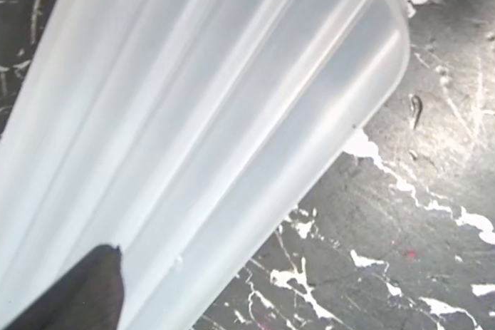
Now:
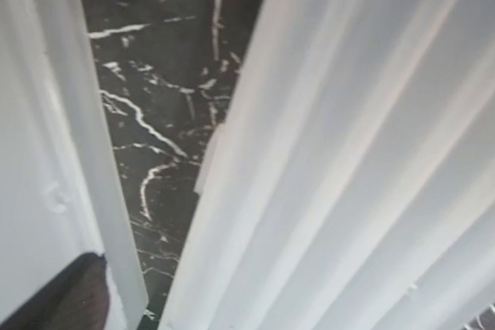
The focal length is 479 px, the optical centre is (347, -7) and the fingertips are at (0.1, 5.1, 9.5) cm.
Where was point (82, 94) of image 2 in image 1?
out of view
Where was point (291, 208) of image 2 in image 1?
[77, 176]
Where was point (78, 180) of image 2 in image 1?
out of view
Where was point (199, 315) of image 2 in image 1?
out of view
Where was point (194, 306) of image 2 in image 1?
out of view
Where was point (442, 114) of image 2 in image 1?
[200, 98]
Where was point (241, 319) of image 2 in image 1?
[21, 296]
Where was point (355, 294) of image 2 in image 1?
[132, 270]
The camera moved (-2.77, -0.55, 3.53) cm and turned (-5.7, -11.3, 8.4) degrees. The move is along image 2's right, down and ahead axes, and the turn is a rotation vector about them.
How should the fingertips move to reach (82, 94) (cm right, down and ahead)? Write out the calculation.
Match in image 1: out of view, so can't triangulate
Depth by eye: about 12.5 cm
Right of the camera = (x - centre x) * depth / focal length = (82 - 347) * 12.5 / 479 = -6.9 cm
Down from the camera = (y - centre y) * depth / focal length = (94 - (-7)) * 12.5 / 479 = 2.6 cm
From the fingertips = (right, down, depth) - fingertips = (-6.9, 2.6, 12.5) - (0.1, 5.1, 9.5) = (-7.0, -2.5, 3.0) cm
Would closing now pinch that exact spot? no
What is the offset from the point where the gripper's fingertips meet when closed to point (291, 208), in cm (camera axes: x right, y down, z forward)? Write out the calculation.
Match in image 1: (77, 176)
Lens distortion: small
Corrected for the turn = (77, 176) rotated by (5.7, 11.3, -8.4) degrees = (219, 138)
Disparity in x = 219 - 291 = -72 px
Pixels from centre = 219 - 347 = -128 px
Depth = (focal length * move right - pixels from centre * move ahead) / disparity = (479 * (-2.77) - (-128) * 3.53) / (-72) = (-1326.83 - (-451.84)) / (-72) = -874.99 / (-72) = 12.2 cm
Right of the camera: about -1.4 cm
Down from the camera: about 5.1 cm
From the fingertips = (right, down, depth) - fingertips = (-1.4, 5.1, 12.2) - (0.1, 5.1, 9.5) = (-1.5, 0.0, 2.7) cm
Would closing now pinch that exact spot? no
